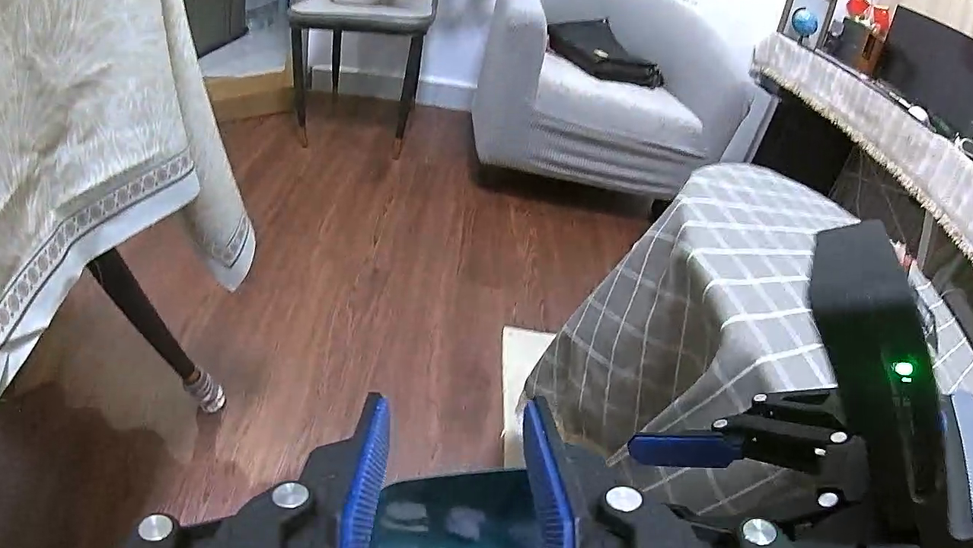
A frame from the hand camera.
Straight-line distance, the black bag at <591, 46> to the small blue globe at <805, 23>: 0.980 m.
